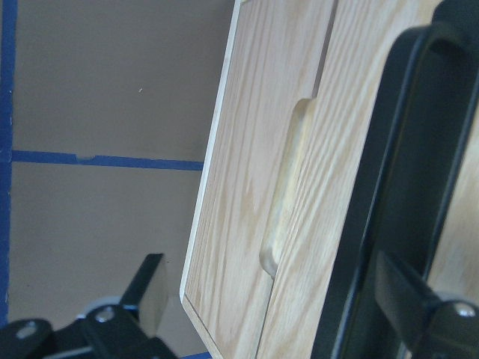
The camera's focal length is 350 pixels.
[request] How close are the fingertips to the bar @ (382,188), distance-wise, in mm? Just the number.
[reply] 59
